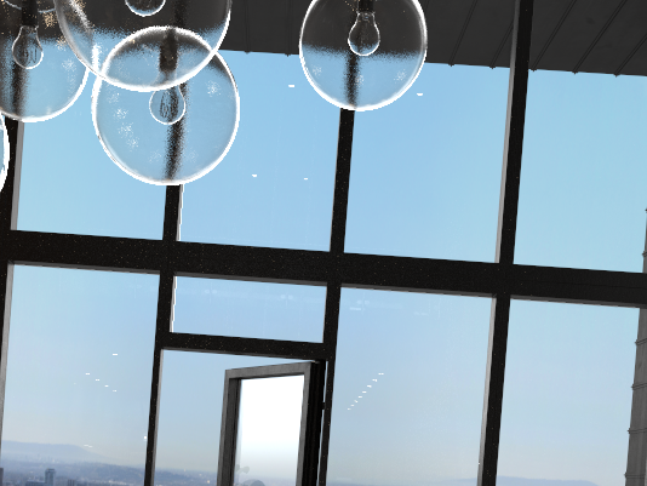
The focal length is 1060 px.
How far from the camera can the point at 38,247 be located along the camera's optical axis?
5.50m

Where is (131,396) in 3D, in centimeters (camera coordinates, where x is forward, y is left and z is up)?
(545, 99, -78)

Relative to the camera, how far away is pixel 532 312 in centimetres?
563

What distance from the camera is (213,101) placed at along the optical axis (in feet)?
5.66

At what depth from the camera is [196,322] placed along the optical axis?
555 centimetres

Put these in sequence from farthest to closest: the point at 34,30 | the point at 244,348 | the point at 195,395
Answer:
the point at 195,395 → the point at 244,348 → the point at 34,30

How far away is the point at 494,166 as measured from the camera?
19.0 feet

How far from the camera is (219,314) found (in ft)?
18.3

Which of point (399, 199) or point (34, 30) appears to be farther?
point (399, 199)

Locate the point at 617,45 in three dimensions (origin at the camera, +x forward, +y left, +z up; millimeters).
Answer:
(5957, -1488, 962)

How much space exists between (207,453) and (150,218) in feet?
57.4

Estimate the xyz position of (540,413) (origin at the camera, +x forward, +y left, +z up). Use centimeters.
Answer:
(551, -112, -87)

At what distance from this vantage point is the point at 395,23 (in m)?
2.02

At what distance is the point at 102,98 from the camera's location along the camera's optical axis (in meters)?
1.73

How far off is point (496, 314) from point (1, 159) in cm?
428

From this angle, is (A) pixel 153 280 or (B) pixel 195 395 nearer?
(A) pixel 153 280

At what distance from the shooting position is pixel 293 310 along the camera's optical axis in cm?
559

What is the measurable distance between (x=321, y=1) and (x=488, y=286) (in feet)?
11.9

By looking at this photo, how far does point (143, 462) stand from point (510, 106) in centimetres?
260

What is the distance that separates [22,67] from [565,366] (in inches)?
162

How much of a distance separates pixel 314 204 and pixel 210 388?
17.5 metres

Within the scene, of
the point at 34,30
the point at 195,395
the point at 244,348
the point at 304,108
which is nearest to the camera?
the point at 34,30

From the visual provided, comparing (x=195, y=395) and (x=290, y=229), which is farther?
(x=195, y=395)
